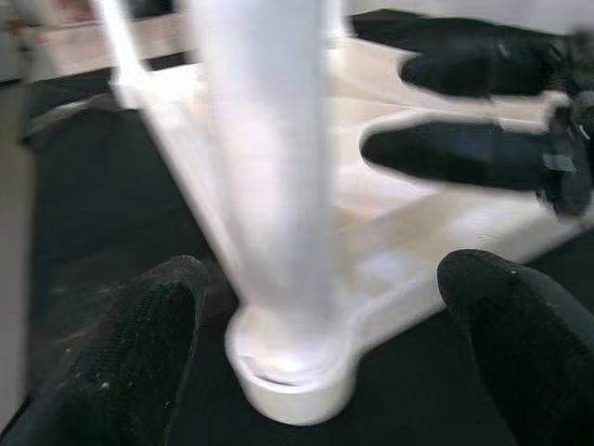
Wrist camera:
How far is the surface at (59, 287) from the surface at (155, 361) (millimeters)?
My estimate is 228 millimeters.

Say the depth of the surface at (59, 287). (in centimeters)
Approximately 25.3 centimeters.

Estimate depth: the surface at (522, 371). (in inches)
Approximately 2.7 inches.

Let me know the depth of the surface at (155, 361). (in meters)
The surface at (155, 361) sits about 0.070 meters away.

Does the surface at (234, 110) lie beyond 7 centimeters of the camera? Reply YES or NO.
YES

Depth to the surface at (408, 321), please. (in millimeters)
Estimated at 204 millimeters.

